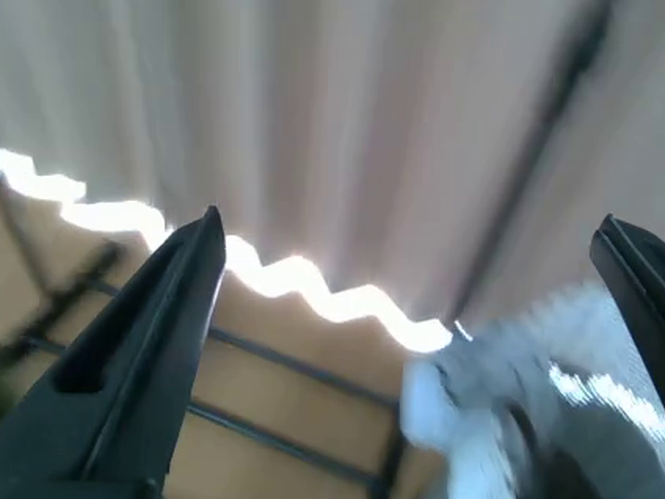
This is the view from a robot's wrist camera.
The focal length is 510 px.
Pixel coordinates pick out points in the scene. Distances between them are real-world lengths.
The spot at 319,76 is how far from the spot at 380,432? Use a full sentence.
The straight-line distance between the spot at 380,432 and the spot at 319,76 is 616 mm.
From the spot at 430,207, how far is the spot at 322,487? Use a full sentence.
The straight-line distance between the spot at 430,207 and the spot at 322,487 is 517 mm.
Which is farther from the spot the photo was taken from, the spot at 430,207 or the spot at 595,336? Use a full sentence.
Between the spot at 430,207 and the spot at 595,336, the more distant from the lens is the spot at 430,207.
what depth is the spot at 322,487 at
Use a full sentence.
From the lens, the spot at 322,487 is about 846 mm away.
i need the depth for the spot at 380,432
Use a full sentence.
Seen from the camera, the spot at 380,432 lies at a depth of 909 mm.
